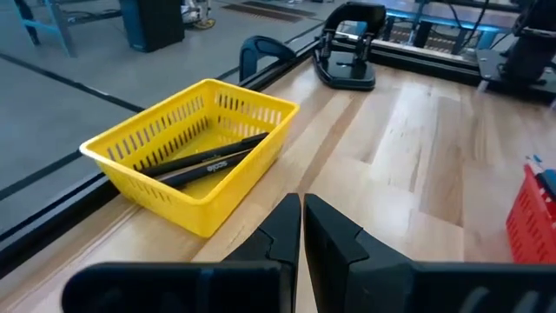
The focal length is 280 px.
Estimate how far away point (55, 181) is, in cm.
139.2
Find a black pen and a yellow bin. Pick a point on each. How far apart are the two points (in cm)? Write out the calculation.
Black pen: at (197, 160), depth ≈ 25.6 cm
Yellow bin: at (217, 113), depth ≈ 31.4 cm
Gap across the image ≈ 5.2 cm
Depth gap = 31.4 − 25.6 = 5.8 cm
Straight-line distance = √(gap across the image² + depth gap²) = √(5.2² + 5.8²) = 7.8 cm
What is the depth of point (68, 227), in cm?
20.9
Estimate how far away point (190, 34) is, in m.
3.462
